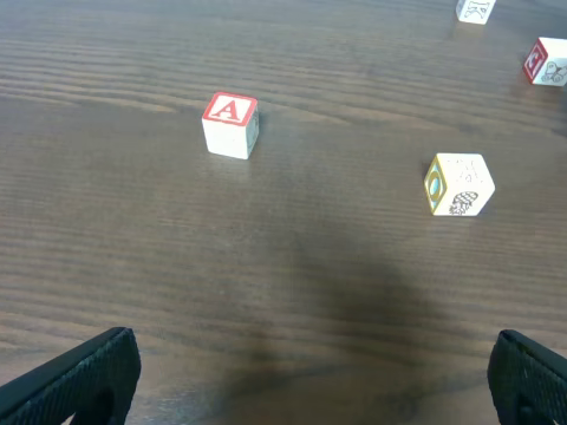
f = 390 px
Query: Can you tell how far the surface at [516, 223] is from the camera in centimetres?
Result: 24.3 cm
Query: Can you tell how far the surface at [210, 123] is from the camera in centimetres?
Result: 25.5 cm
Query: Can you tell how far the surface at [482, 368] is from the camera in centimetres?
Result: 19.0 cm
